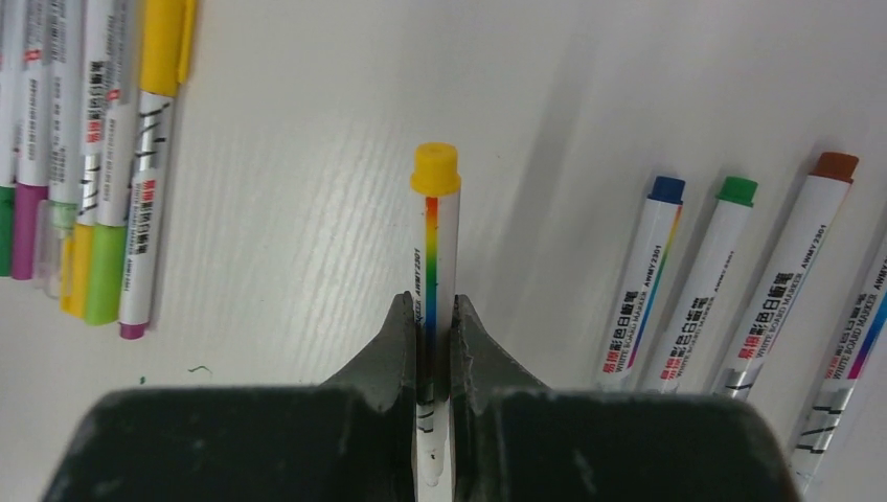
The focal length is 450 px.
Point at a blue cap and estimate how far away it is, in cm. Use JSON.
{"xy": [666, 192], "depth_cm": 14.1}
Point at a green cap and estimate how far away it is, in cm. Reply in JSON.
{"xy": [737, 188], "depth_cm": 13.6}
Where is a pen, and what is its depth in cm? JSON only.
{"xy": [164, 41], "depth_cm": 15.7}
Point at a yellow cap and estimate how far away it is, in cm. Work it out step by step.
Position in the image: (435, 180)
Opposite edges: (435, 142), (435, 196)
Apparent span = 196 - 142 = 54 px
True span ≈ 1.1 cm
Distance = focal length · true span / apparent span = 450 · 1.1 / 54 = 9.2 cm
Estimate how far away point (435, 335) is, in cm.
10.9
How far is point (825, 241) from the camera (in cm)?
14.0
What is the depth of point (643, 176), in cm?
14.6
